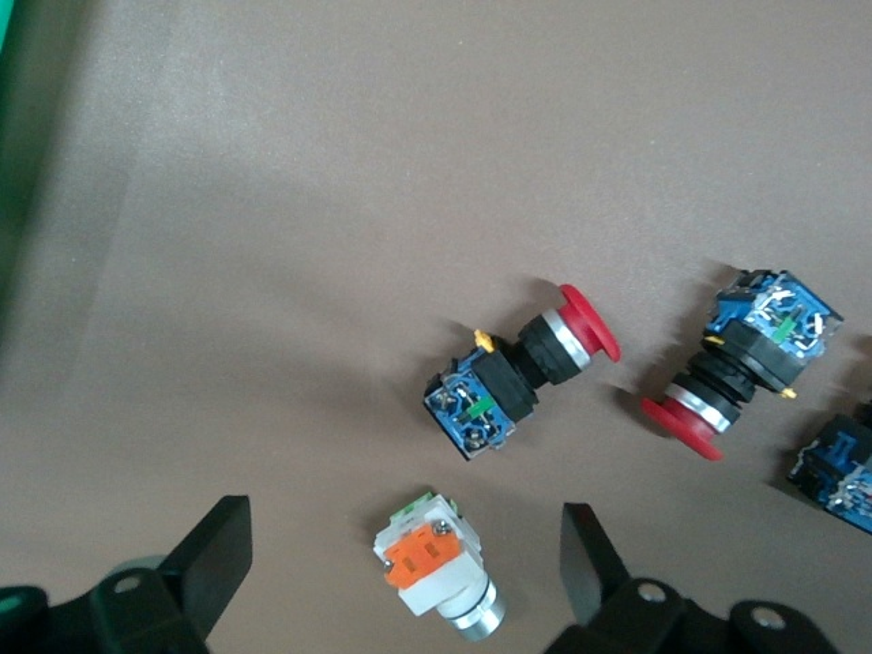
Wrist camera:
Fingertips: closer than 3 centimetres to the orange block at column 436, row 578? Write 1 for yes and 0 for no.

0

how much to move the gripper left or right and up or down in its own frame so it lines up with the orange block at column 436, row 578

right by 0.9 centimetres, down by 4.7 centimetres

